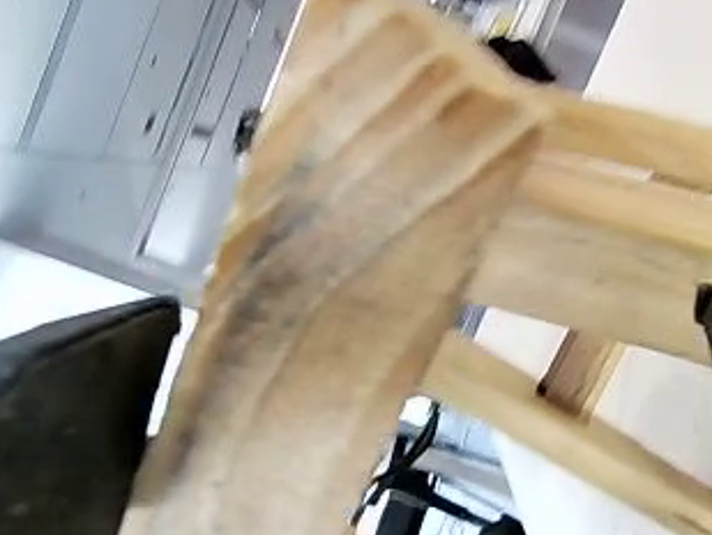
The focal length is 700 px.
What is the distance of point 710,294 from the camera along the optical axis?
0.287 feet

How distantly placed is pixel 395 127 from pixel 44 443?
5.3 centimetres

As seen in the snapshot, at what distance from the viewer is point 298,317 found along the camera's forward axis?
8.8cm

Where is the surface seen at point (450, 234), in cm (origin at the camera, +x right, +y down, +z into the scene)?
(1.3, -0.4, 9.2)

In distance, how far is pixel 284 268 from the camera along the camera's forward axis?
0.089 m

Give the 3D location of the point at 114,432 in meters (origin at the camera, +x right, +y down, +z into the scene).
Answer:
(-0.026, 0.018, 0.083)

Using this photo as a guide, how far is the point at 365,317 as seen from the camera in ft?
0.309

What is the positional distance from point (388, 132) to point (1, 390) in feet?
0.167

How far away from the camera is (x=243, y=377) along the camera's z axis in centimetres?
9.0

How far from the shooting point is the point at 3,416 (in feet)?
0.224

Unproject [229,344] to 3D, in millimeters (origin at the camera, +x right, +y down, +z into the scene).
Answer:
(-15, 9, 90)

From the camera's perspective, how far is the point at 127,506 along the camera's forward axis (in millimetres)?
90

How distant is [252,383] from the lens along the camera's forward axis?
0.295 ft

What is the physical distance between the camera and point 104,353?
0.268 ft
